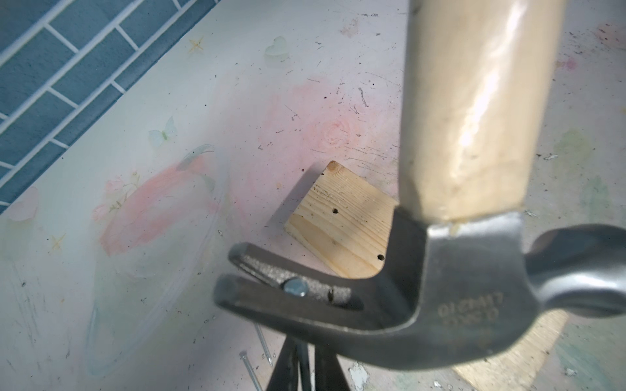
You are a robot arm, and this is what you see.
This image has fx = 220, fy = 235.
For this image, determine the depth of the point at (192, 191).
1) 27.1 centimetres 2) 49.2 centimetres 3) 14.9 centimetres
1)
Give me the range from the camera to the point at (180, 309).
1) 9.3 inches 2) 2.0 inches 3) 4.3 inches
1)
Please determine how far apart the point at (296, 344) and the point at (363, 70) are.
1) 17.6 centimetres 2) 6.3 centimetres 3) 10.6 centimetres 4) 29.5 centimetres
4)
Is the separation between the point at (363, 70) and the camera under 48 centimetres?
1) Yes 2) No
1)
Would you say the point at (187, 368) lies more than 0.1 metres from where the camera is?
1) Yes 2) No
1)
